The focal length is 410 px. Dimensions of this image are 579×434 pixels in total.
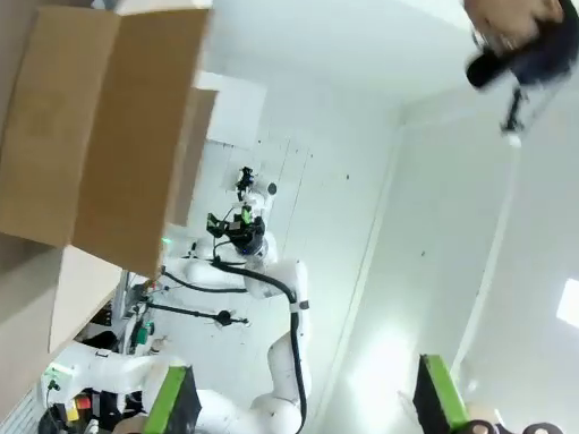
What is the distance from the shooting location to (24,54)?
35.3 cm

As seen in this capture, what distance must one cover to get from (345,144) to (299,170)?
450 millimetres

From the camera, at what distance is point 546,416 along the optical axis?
130.4cm

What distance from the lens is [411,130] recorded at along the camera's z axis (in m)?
3.221

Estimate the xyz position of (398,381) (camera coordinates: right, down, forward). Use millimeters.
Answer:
(749, 1107, 2576)

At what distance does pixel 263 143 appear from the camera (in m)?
3.387

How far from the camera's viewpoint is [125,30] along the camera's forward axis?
36.0 centimetres

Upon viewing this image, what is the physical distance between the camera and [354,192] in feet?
11.507

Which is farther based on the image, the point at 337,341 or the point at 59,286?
the point at 337,341

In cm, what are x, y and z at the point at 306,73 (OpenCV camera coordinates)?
(14.6, -119.8, 328.3)

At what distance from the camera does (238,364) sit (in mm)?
3530

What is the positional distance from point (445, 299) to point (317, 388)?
188.3 cm

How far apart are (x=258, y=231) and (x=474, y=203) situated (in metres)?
1.617

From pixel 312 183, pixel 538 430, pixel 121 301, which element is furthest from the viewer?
pixel 312 183

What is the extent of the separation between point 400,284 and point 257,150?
1.578 meters

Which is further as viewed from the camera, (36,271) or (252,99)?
(252,99)

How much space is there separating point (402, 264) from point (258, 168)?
1403 mm

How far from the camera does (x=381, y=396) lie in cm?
272.5

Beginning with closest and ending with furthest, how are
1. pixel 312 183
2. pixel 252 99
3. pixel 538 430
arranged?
pixel 538 430 → pixel 252 99 → pixel 312 183

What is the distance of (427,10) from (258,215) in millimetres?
1466

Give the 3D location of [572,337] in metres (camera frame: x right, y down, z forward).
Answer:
(1.136, 0.457, 1.315)

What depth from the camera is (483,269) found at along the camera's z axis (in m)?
2.032

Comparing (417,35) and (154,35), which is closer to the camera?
(154,35)
